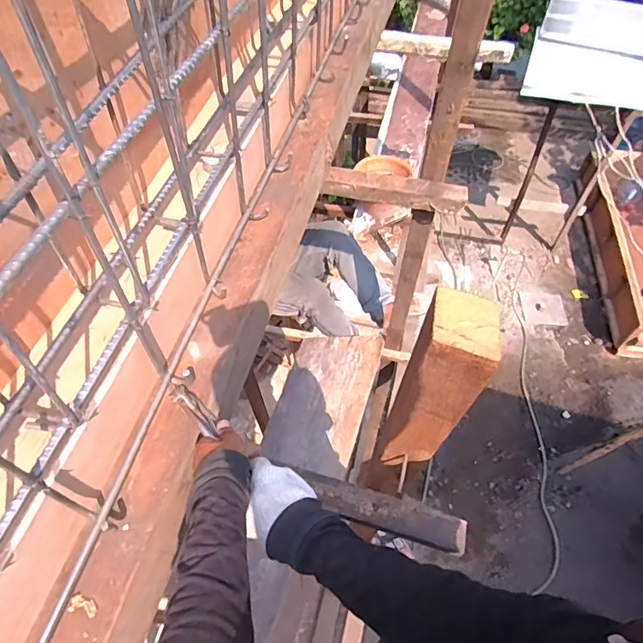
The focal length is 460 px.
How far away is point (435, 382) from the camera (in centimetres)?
35.7

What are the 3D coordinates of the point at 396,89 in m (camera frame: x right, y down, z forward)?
(0.397, -1.232, 2.426)

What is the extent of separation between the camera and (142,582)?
0.54m

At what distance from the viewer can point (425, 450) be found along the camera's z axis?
47.6 centimetres

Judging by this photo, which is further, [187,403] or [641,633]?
[187,403]

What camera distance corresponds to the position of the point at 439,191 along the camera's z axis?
40.01 inches

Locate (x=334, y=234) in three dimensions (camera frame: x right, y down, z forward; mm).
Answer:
(45, -307, 1608)

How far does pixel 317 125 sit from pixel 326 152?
0.07 metres

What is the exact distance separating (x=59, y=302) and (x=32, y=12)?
1.018 ft

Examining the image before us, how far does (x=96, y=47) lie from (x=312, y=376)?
114.7 centimetres

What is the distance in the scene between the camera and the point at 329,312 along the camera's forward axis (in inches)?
63.99

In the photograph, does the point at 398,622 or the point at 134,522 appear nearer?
the point at 398,622

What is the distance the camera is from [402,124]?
224.3 cm

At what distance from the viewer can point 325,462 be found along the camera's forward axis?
1400 millimetres

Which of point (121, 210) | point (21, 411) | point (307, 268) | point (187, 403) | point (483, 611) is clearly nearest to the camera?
point (483, 611)

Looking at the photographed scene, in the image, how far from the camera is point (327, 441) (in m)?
1.42

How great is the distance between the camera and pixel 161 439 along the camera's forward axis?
1.910 ft

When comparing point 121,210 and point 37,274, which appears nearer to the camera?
point 37,274

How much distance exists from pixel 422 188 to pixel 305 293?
0.64 meters

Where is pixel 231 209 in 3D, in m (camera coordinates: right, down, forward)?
(-0.153, -0.192, 0.780)

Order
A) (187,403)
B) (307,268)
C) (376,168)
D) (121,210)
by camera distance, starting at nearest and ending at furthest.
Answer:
(187,403)
(121,210)
(307,268)
(376,168)

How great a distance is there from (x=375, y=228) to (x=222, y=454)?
1.54m

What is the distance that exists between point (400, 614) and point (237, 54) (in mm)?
969
